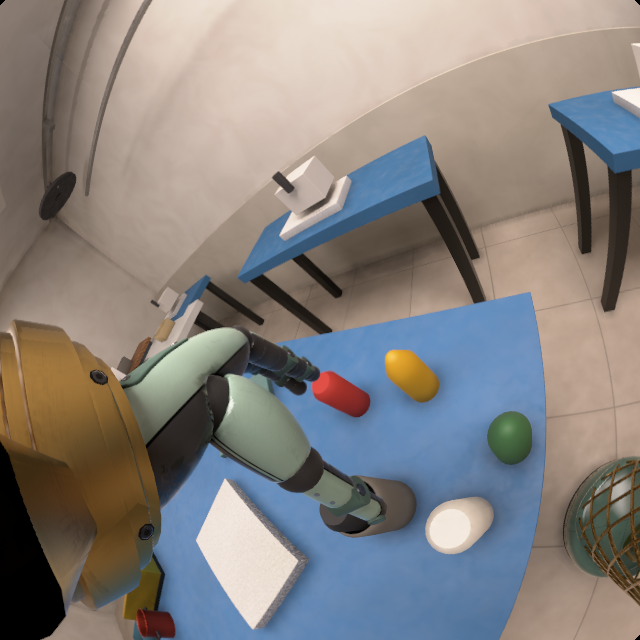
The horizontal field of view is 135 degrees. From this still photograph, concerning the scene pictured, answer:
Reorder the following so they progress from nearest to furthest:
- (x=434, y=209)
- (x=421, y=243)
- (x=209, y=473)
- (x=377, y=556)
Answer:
(x=377, y=556)
(x=209, y=473)
(x=434, y=209)
(x=421, y=243)

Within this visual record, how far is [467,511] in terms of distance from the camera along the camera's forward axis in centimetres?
18.5

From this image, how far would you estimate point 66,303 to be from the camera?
2640 millimetres

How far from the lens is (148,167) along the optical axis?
1.712 meters

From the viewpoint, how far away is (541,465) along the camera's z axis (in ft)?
0.748

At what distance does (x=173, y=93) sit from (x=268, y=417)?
206.7cm

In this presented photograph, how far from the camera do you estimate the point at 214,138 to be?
56.92 inches

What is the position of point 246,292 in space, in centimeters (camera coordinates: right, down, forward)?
(-80.1, -30.0, 286.5)

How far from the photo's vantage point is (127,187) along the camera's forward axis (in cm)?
193.4

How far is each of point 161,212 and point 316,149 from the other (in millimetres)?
1750

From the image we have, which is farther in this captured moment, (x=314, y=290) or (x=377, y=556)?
(x=314, y=290)

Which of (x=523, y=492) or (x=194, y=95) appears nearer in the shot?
(x=523, y=492)

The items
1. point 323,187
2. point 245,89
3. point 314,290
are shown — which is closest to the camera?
point 323,187

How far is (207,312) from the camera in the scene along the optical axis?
11.818ft

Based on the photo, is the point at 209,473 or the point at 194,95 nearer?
the point at 209,473

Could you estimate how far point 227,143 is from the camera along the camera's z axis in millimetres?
1473

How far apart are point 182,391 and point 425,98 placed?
1463mm

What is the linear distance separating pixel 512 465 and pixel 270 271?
237.9 cm

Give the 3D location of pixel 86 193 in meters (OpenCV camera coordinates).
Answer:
(-2.001, -1.084, 1.523)

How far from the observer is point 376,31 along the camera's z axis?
0.726 meters

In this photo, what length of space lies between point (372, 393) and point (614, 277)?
1.029 meters

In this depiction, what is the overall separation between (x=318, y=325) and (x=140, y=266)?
2.982m

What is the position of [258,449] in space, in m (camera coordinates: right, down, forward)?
(-0.018, 0.038, 0.071)
